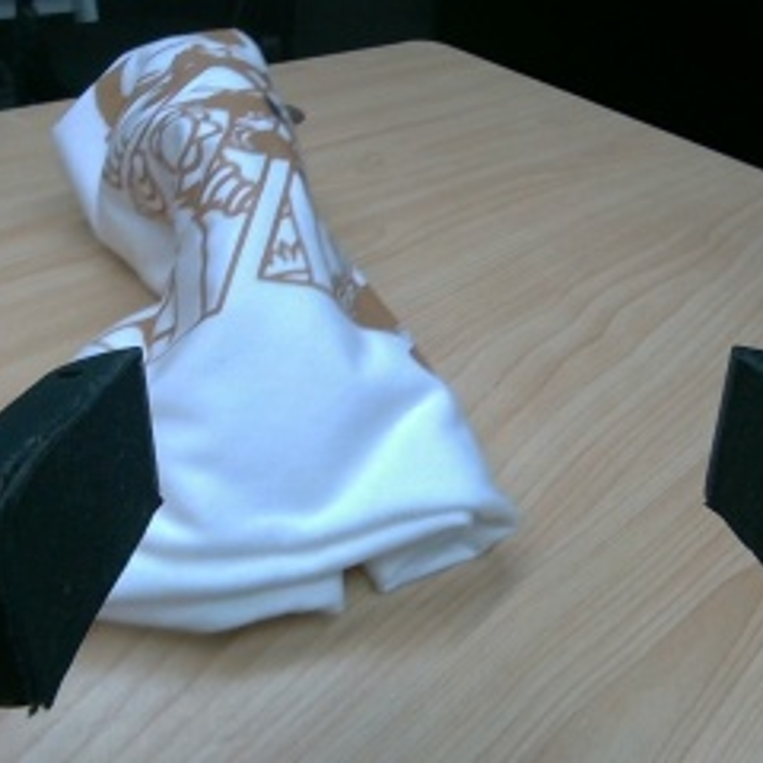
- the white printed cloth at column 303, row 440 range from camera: 19 cm.
